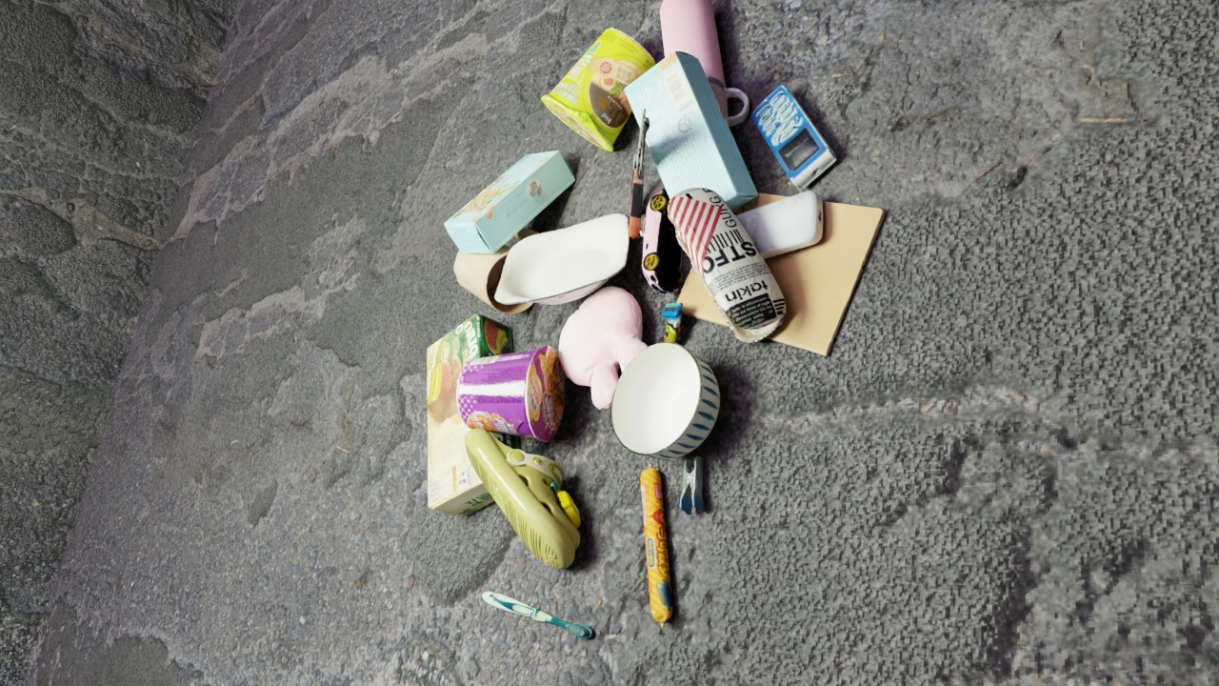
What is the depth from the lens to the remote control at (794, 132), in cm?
90.5
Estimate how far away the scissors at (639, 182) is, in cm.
94.7
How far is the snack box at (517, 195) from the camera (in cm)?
115.3
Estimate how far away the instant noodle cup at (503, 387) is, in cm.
101.4
